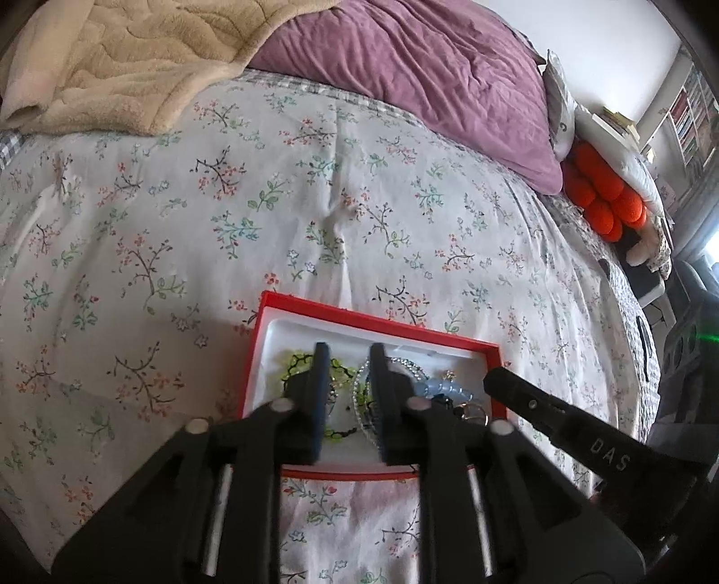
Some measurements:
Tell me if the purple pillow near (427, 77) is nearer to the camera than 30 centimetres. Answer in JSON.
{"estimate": false}
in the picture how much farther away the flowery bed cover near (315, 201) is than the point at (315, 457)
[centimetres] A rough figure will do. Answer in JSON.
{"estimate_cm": 19}
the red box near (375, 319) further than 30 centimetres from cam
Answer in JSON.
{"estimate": false}
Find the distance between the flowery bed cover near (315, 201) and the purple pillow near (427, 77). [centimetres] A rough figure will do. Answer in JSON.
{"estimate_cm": 39}
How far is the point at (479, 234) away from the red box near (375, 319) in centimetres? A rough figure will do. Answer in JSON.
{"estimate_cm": 24}
